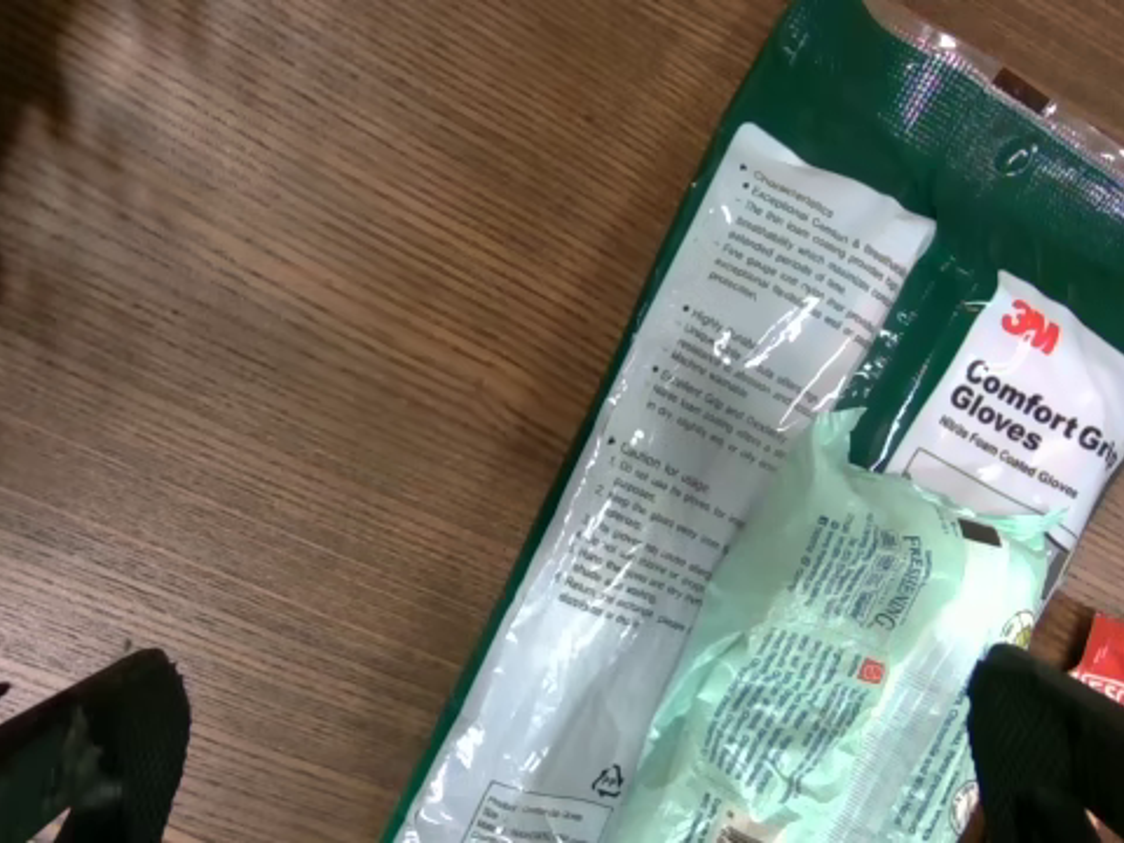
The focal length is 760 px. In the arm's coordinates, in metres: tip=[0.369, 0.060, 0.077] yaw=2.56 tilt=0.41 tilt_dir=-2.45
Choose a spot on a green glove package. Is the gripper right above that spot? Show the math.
Green glove package: at (860, 539)
Going straight down, the gripper lands at: (533, 540)
Gap right in the picture ≈ 0.063 m
Gap up in the picture ≈ 0.008 m
Picture right, in the arm's axes = (cos(yaw), sin(yaw)) = (cos(2.56), sin(2.56)) = (-0.836, 0.549)
Picture up, in the arm's axes = (-sin(yaw), cos(yaw)) = (-0.549, -0.836)
Move = gap right × picture right + gap up × picture up = 0.063 × (-0.836, 0.549) + 0.008 × (-0.549, -0.836) = (-0.057, 0.028) m
Goal = tip + move = (0.369, 0.060) + (-0.057, 0.028) = (0.312, 0.088) m
Length of the move = √((-0.057)² + 0.028²) = 0.064 m
Lined up (within 0.02 m)? 0.064 ≥ 0.02, so no
